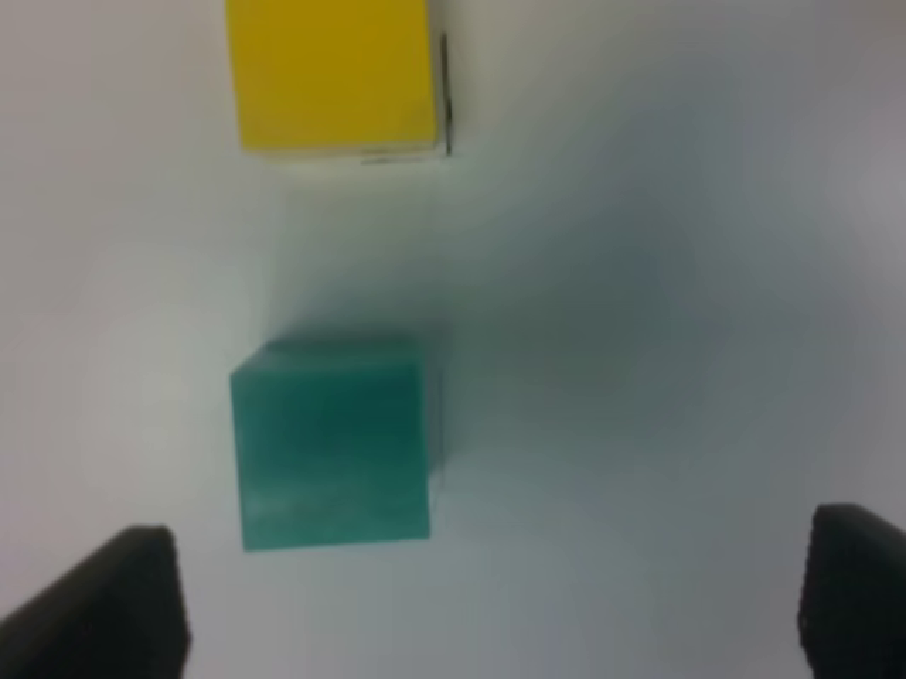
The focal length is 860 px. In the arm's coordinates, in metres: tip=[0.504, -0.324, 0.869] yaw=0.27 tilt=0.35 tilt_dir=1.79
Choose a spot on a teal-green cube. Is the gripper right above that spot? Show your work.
Teal-green cube: at (333, 442)
Where the gripper would land: (445, 443)
Gap right in the picture ≈ -0.025 m
Gap up in the picture ≈ 0.005 m
Picture right, in the arm's axes = (cos(yaw), sin(yaw)) = (cos(0.27), sin(0.27)) = (0.964, 0.267)
Picture up, in the arm's axes = (-sin(yaw), cos(yaw)) = (-0.267, 0.964)
Move = gap right × picture right + gap up × picture up = -0.025 × (0.964, 0.267) + 0.005 × (-0.267, 0.964) = (-0.025, -0.002) m
New position = tip + move = (0.504, -0.324) + (-0.025, -0.002) = (0.479, -0.326) m
Length of the move = √((-0.025)² + (-0.002)²) = 0.025 m
Lined up (within 0.02 m)? 0.025 ≥ 0.02, so no
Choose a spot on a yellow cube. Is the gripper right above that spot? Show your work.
Yellow cube: at (333, 71)
Where the gripper would land: (445, 443)
Gap right in the picture ≈ -0.025 m
Gap up in the picture ≈ 0.083 m
Picture right, in the arm's axes = (cos(yaw), sin(yaw)) = (cos(0.27), sin(0.27)) = (0.964, 0.267)
Picture up, in the arm's axes = (-sin(yaw), cos(yaw)) = (-0.267, 0.964)
Move = gap right × picture right + gap up × picture up = -0.025 × (0.964, 0.267) + 0.083 × (-0.267, 0.964) = (-0.046, 0.073) m
New position = tip + move = (0.504, -0.324) + (-0.046, 0.073) = (0.458, -0.251) m
Length of the move = √((-0.046)² + 0.073²) = 0.086 m
Lined up (within 0.02 m)? 0.086 ≥ 0.02, so no
